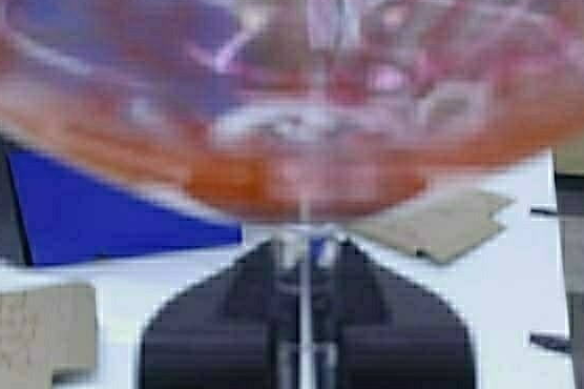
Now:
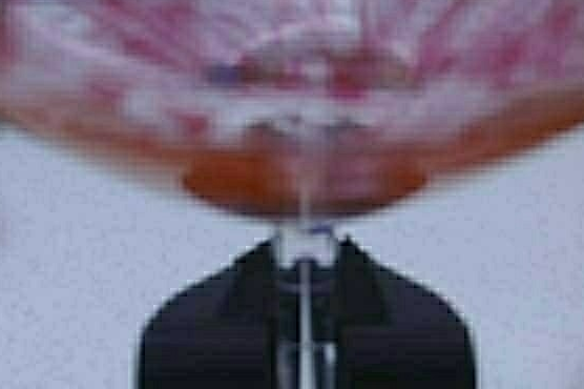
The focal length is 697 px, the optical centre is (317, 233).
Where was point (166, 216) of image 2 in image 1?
out of view
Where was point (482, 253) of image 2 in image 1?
out of view
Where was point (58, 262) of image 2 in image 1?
out of view
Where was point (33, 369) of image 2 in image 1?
out of view
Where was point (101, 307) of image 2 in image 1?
out of view
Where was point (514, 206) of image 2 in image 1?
out of view
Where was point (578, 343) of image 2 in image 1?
out of view
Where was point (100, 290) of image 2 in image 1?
out of view
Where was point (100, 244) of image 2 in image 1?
out of view
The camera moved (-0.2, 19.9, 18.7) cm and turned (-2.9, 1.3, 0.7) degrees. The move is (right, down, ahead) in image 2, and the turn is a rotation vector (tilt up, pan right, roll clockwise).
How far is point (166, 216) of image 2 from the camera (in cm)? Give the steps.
In image 1: out of view, so can't triangulate
Depth by eye ~ 45.0 cm
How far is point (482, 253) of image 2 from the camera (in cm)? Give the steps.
In image 1: out of view, so can't triangulate
Depth by eye ~ 41.1 cm
